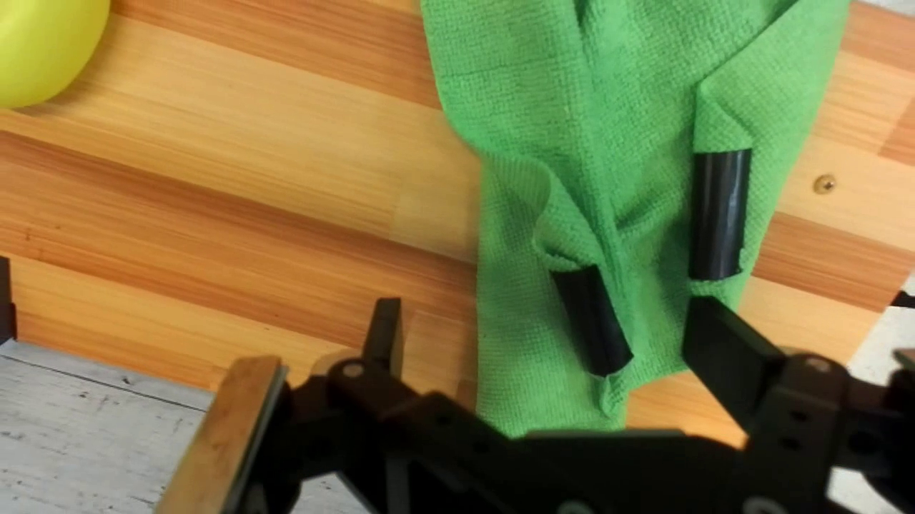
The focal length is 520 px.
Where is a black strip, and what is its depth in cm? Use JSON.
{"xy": [602, 345], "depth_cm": 19.7}
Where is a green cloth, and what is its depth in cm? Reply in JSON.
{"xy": [595, 88], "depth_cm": 18.6}
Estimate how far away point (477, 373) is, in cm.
23.5
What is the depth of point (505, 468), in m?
0.078
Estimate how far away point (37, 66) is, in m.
0.196
